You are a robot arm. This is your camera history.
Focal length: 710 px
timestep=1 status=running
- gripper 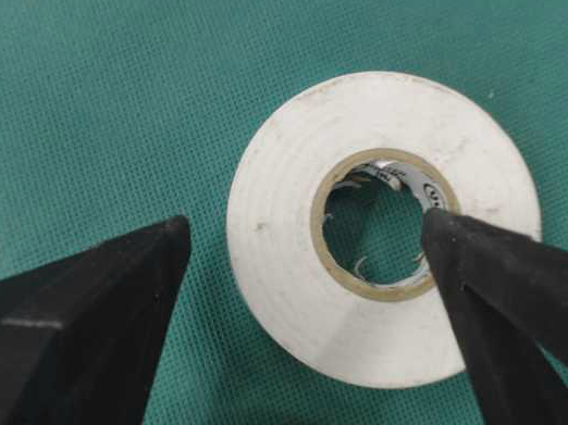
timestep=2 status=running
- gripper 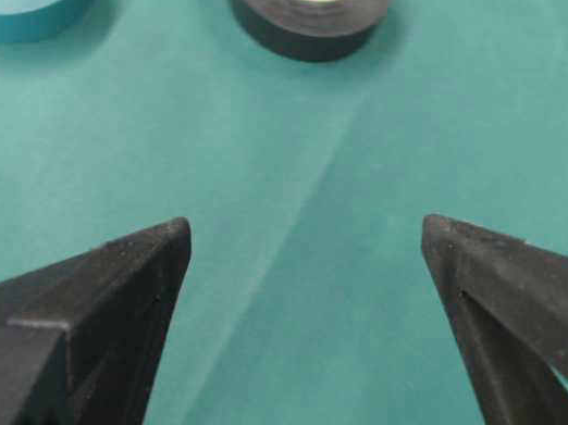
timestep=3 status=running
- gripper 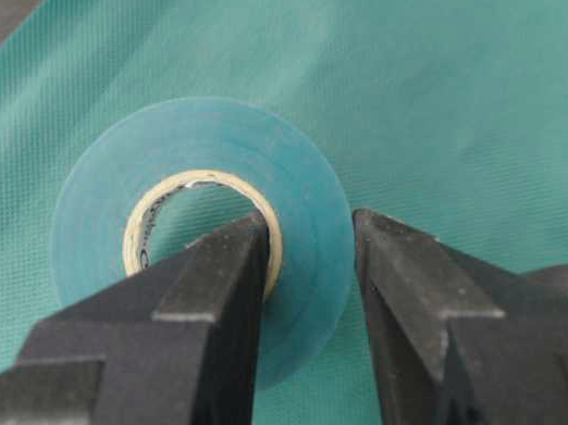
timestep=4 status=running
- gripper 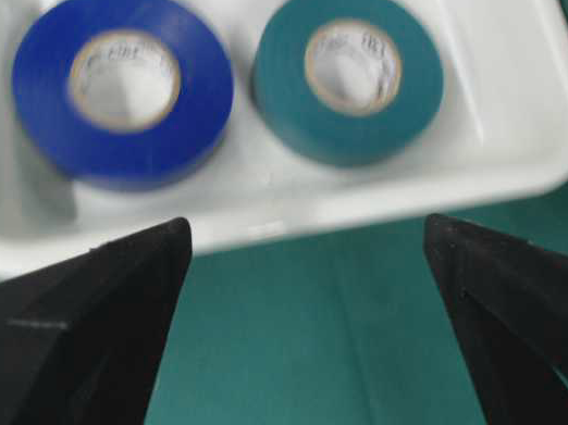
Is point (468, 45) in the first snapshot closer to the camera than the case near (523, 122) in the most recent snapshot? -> Yes.
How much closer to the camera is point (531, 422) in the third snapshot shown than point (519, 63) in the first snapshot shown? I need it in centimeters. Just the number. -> 12
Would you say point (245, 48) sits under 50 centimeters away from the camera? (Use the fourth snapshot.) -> Yes.
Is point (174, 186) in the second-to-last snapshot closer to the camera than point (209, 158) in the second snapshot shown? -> Yes.
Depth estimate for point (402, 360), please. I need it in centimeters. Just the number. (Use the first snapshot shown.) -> 16
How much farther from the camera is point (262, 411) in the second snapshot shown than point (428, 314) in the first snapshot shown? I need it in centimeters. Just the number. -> 8
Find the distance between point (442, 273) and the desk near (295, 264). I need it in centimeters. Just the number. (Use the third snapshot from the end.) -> 12
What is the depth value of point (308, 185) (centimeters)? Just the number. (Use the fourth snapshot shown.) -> 27
